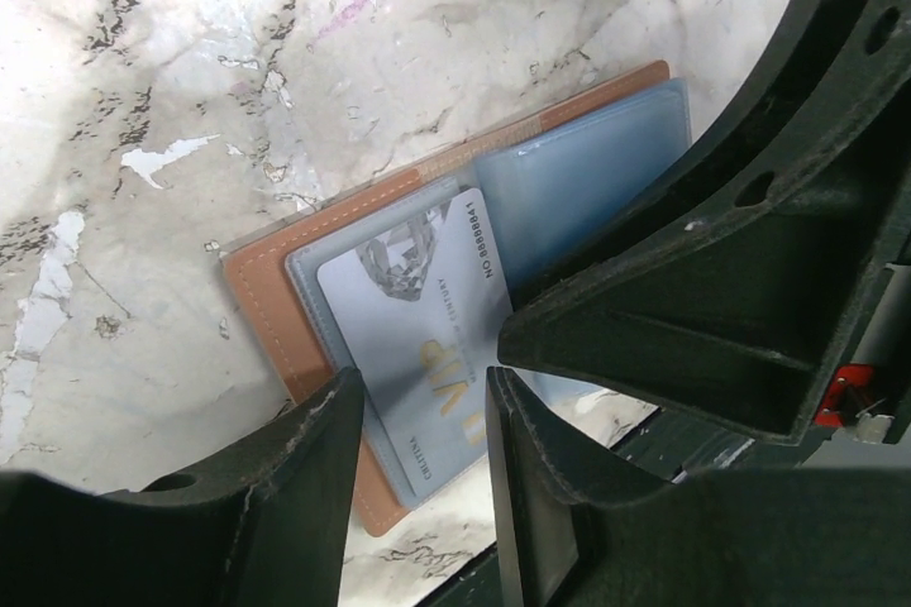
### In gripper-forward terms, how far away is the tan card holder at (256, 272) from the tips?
Approximately 1.5 centimeters

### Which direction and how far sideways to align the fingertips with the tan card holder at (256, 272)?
4.2 centimeters to the left

